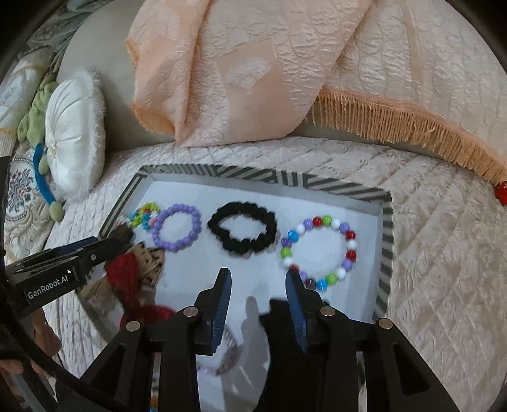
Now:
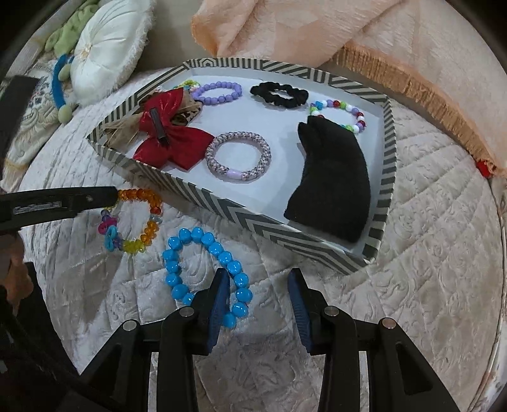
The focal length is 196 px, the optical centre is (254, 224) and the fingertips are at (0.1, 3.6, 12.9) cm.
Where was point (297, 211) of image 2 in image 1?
out of view
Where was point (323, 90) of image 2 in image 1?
[299, 194]
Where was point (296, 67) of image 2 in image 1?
[257, 170]
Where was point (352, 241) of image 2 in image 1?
out of view
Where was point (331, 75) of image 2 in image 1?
[305, 175]
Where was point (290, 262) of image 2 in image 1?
out of view
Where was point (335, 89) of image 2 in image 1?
[315, 192]
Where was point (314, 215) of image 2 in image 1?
out of view
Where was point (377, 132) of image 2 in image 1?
[374, 245]
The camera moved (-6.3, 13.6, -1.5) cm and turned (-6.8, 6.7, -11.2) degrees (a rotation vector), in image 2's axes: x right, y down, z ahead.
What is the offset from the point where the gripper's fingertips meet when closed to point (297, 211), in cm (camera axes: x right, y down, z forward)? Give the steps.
Same point in image 1: out of view, so can't triangulate
Depth ~ 11.3 cm
Right of the camera = (x - centre x) * depth / focal length = (297 - 254) * 11.3 / 196 = 2.5 cm
Down from the camera = (y - centre y) * depth / focal length = (211 - 224) * 11.3 / 196 = -0.7 cm
Offset = (right, down, depth) - fingertips = (2.5, -0.7, 11.3) - (0.1, 3.6, 12.9) = (2.4, -4.3, -1.6) cm
Between the fingers? no
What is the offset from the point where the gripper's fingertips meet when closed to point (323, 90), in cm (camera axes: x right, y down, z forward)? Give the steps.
Same point in image 1: (299, 194)
Lens distortion: too large to triangulate
Depth ~ 20.6 cm
Right of the camera ~ 9.2 cm
Down from the camera ~ -18.1 cm
Offset = (right, down, depth) - fingertips = (9.2, -18.1, 20.6) - (0.1, 3.6, 12.9) = (9.1, -21.7, 7.7) cm
Between the fingers? no
